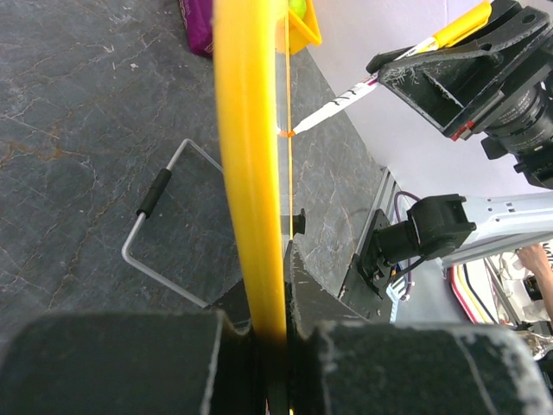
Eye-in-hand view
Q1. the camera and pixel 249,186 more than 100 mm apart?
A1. nope

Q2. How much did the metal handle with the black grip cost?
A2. I can't tell from the photo.

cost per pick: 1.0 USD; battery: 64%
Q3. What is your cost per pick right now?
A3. The cost per pick is 1.0 USD.

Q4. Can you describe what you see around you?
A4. A glossy yellow curved strip runs up the middle of my view, rising from dark gripper parts at the bottom edge. Behind it is a dark, cracked-looking grey surface with a bent metal handle that has a black grip, and a small yellow container near the top. On the right, a black robotic gripper holds a white and yellow pen-like object, with more equipment, cables and part of a person's arm at the far edge.

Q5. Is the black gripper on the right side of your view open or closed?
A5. Closed on a pen-like object.

